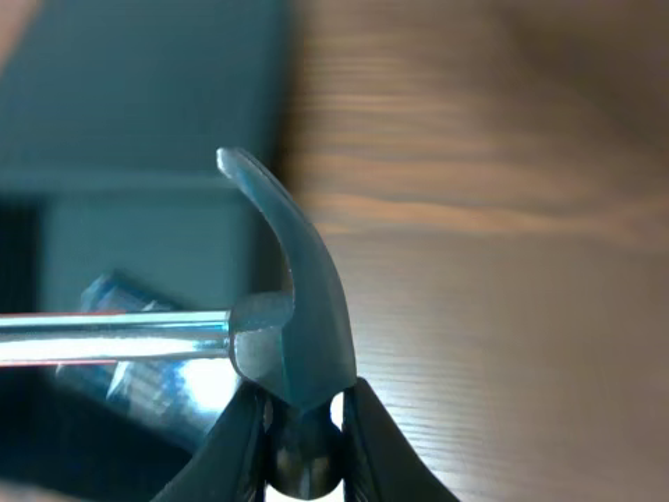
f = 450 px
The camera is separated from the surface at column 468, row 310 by two hundred eighty-eight millimetres.
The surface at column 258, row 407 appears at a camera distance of seventy-seven millimetres.
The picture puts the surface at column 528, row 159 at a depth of two hundred eighty-two millimetres.
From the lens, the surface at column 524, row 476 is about two hundred eighty-three millimetres away.
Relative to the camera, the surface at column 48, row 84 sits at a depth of two hundred seventy-one millimetres.
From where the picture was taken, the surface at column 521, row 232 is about two hundred eighty-three millimetres away.
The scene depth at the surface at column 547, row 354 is two hundred eighty-one millimetres.
